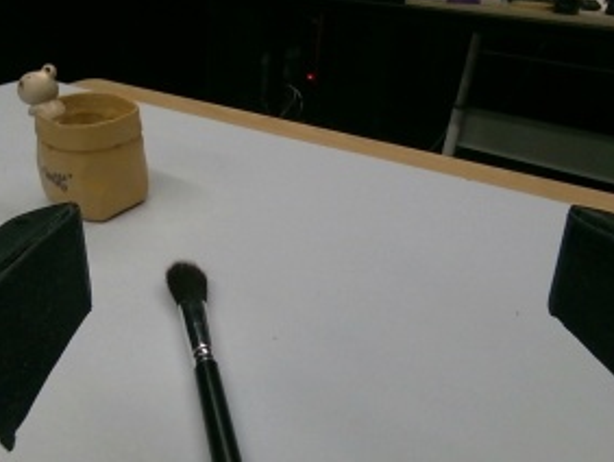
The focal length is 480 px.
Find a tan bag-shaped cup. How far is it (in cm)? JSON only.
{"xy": [88, 155], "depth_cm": 32.5}
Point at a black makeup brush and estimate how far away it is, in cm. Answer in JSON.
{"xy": [203, 358], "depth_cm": 22.5}
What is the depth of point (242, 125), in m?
0.593
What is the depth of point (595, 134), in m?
1.473
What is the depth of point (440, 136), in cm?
177.0
